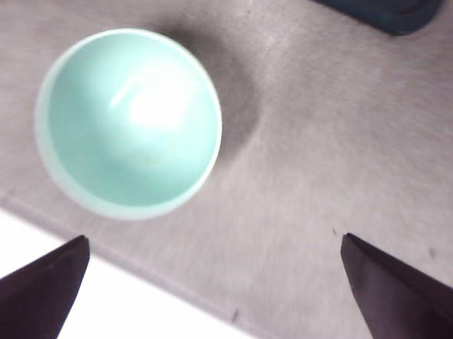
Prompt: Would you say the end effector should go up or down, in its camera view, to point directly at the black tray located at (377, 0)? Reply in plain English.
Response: Go up.

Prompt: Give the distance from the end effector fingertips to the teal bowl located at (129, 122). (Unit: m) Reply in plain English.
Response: 0.179 meters, roughly.

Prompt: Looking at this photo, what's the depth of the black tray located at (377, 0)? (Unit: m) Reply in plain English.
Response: 0.239 meters or so.

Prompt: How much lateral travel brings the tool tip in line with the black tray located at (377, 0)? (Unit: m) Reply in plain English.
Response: 0.111 meters right, roughly.

